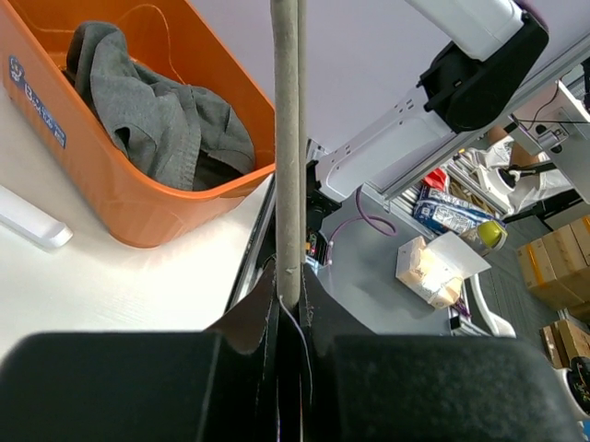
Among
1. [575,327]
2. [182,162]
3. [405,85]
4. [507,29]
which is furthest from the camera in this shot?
[575,327]

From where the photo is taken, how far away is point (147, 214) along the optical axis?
40.9cm

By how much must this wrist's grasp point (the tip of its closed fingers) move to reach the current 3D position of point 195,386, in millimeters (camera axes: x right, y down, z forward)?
(-9, -2, -112)

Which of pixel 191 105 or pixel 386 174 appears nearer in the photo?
pixel 191 105

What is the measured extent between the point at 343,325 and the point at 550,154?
108.9 centimetres

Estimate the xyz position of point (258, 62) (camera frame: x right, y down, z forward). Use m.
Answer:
(-0.081, -0.349, 0.770)

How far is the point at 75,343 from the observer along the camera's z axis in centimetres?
3.4

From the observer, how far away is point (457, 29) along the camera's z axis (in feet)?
1.150

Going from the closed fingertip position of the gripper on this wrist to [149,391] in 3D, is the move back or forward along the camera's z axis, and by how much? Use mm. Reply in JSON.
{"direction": "back", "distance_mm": 115}

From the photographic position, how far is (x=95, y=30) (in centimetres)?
41.2

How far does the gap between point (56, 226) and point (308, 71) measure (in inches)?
22.28

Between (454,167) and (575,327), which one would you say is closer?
(454,167)

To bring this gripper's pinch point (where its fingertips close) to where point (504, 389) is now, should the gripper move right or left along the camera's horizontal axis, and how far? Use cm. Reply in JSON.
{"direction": "right", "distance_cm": 2.0}

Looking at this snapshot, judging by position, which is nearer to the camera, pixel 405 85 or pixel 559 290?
pixel 405 85

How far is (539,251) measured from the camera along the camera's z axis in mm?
3713

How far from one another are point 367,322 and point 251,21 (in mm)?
768

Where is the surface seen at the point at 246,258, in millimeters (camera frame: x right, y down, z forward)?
(-82, 56, 597)

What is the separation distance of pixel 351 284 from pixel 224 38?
573mm

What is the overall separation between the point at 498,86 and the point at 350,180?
0.719 feet

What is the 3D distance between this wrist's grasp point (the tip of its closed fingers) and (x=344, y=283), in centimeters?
56.8

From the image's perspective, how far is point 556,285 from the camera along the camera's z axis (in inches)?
135.78

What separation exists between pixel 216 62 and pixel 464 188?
44.18 inches

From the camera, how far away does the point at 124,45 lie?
1.393 feet

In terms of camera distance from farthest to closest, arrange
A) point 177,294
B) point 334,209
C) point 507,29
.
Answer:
point 334,209 > point 177,294 > point 507,29

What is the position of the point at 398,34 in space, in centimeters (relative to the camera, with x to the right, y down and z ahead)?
(19.3, -35.9, 67.3)

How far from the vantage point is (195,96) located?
54.7 cm

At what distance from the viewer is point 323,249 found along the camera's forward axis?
708mm
